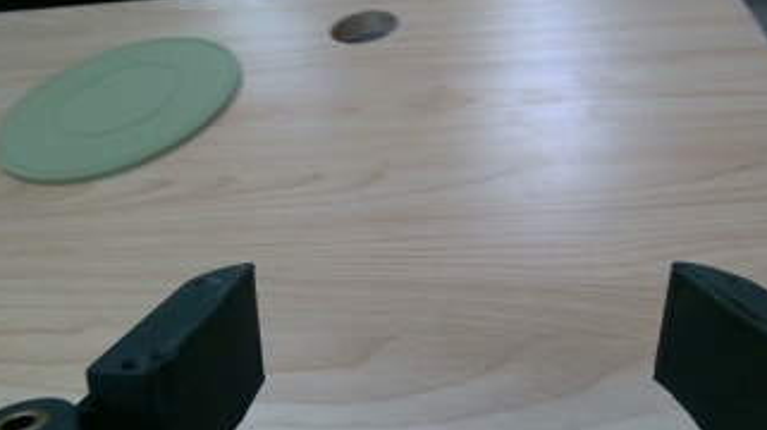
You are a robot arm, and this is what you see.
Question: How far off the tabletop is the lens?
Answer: 170 millimetres

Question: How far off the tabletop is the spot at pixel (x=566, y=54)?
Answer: 0 millimetres

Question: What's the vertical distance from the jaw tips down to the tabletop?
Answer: 80 millimetres

